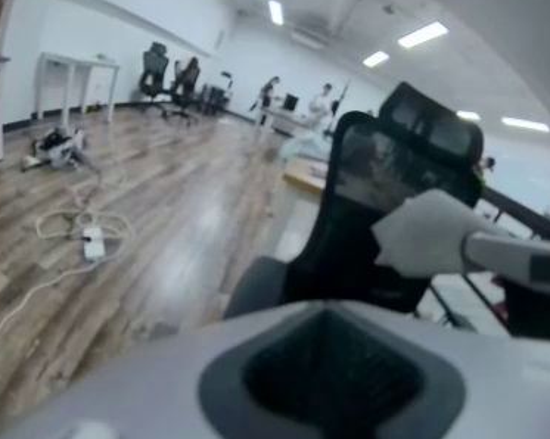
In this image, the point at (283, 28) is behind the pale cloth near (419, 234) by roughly 4.5 m.
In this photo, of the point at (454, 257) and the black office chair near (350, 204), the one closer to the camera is the point at (454, 257).
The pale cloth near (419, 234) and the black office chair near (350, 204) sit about 0.4 m from each other.
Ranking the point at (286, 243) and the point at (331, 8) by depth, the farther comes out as the point at (331, 8).
